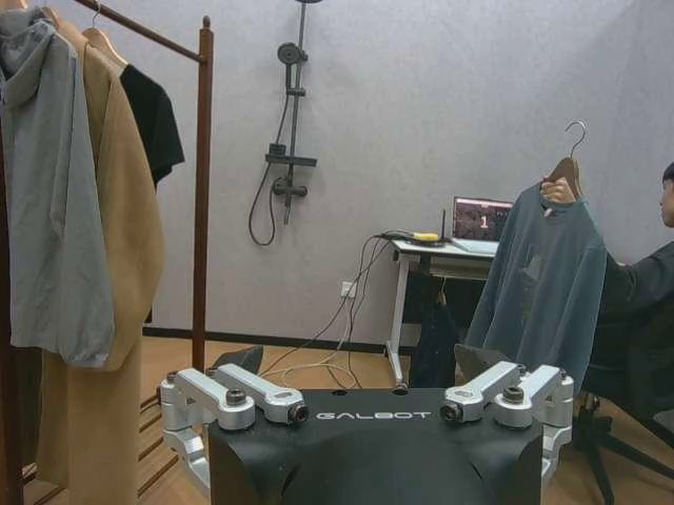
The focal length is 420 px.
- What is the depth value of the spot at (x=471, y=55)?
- Approx. 225.6 cm.
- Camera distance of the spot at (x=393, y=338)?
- Approx. 227.7 cm.
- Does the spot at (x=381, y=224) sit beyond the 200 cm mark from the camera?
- Yes.
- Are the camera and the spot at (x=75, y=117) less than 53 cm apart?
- No.
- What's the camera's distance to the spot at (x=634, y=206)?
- Approx. 214.3 cm.
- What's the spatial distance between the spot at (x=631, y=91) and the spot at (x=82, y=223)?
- Approx. 266.4 cm.
